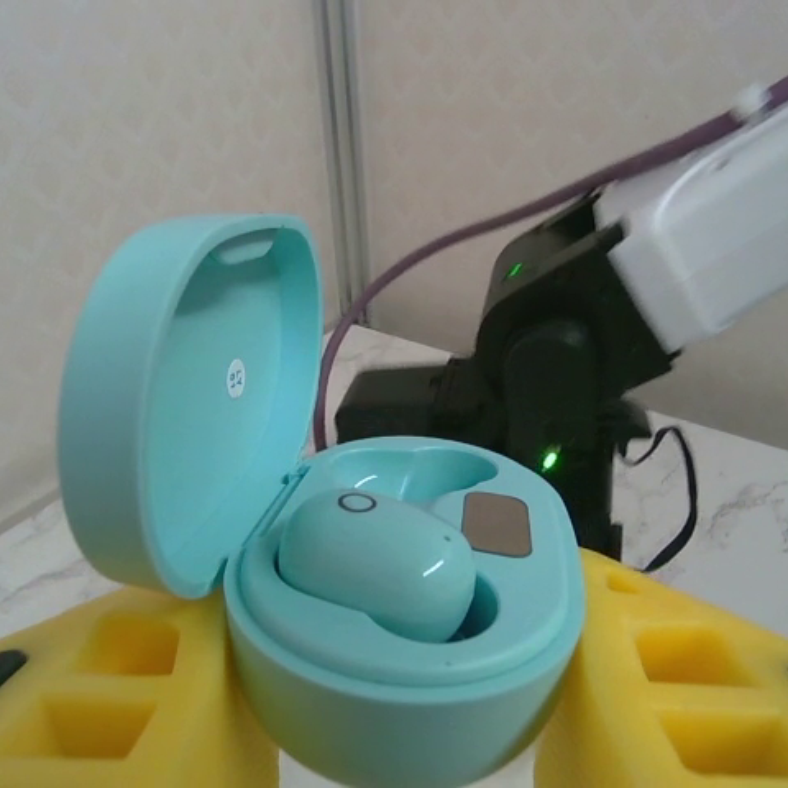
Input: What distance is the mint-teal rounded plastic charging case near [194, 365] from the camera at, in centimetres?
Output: about 7.6 cm
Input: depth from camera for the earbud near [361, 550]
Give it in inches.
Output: about 2.5 in
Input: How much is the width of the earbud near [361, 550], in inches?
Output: about 0.5 in
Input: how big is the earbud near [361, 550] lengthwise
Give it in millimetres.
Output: about 20 mm
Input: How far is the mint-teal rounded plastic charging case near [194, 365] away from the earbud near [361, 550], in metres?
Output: about 0.031 m
